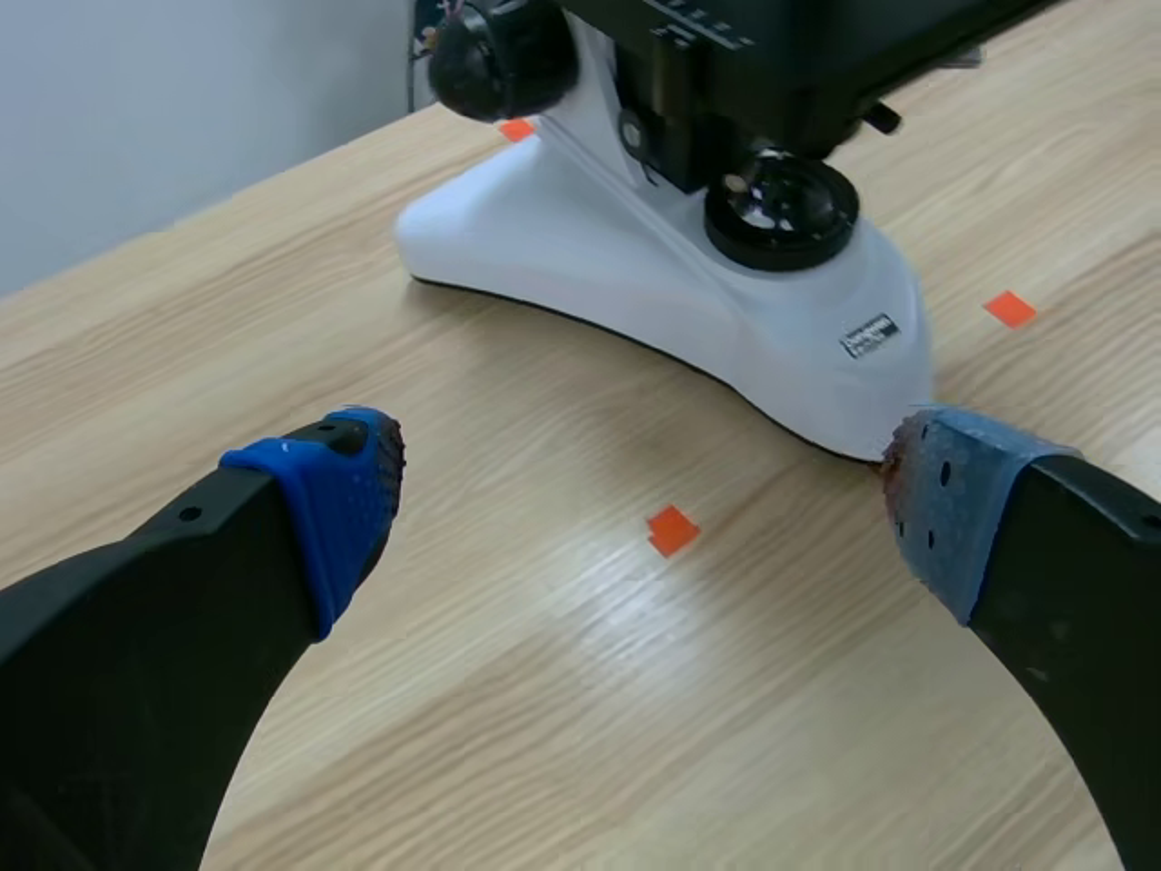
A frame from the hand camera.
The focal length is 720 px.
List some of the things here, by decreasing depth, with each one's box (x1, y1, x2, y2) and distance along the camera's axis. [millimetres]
- orange tape square: [499, 120, 535, 143], 501 mm
- orange tape square: [985, 290, 1038, 328], 361 mm
- white and black microscope: [397, 0, 1050, 461], 323 mm
- orange tape square: [648, 504, 700, 559], 314 mm

